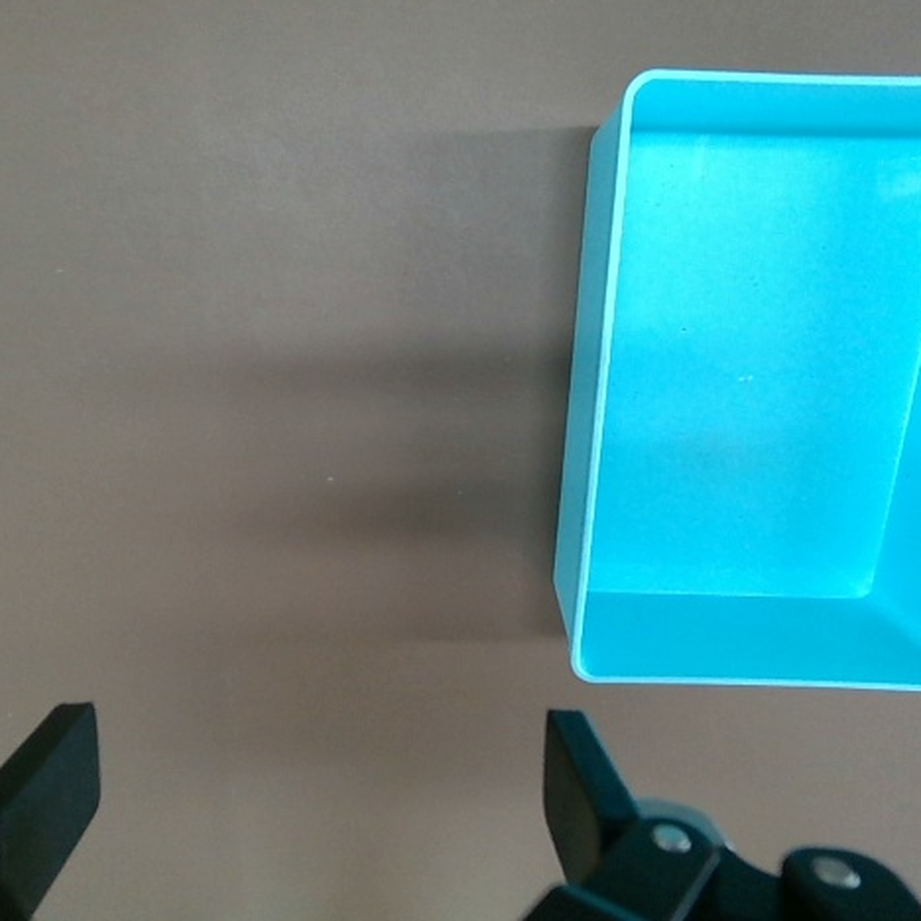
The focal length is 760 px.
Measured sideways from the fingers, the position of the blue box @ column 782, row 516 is 286 mm to the right.
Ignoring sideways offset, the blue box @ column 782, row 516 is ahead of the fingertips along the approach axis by 343 mm.
